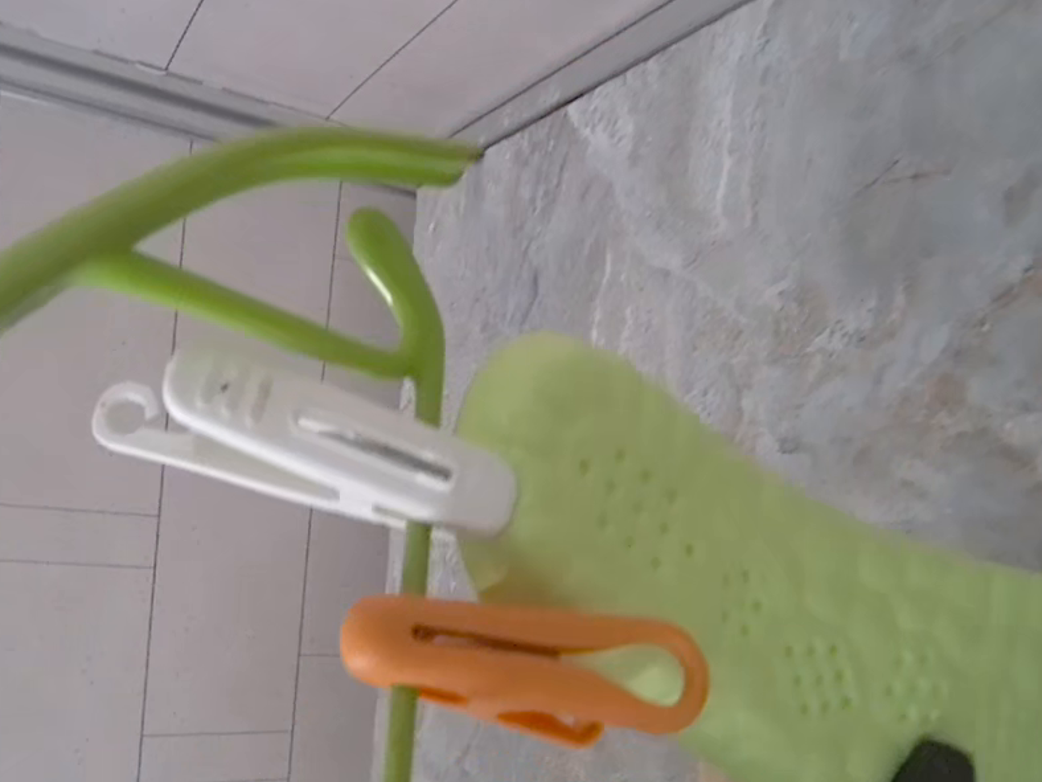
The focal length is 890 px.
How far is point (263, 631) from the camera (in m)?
0.73
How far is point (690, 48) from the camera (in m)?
0.45
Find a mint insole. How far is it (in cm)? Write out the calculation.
Pixel: (868, 639)
Edge pixels: (737, 777), (863, 524)
Apparent size = √((863 - 737)² + (777 - 524)²) = 283 px
Real size ≈ 5.8 cm
Depth = focal length · real size / apparent size = 890 · 5.8 / 283 = 18.2 cm
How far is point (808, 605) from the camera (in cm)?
18.6
